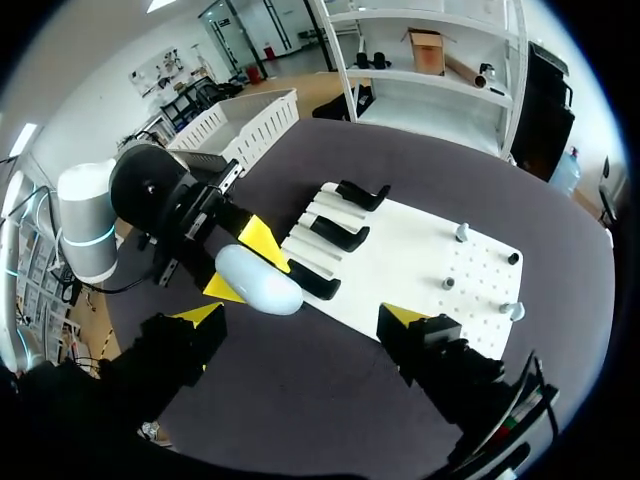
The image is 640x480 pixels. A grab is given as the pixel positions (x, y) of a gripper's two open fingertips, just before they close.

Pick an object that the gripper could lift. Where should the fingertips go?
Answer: [[331, 255], [349, 224]]

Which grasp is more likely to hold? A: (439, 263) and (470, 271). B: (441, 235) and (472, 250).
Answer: B

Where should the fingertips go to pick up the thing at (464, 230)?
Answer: [[443, 239], [469, 244]]

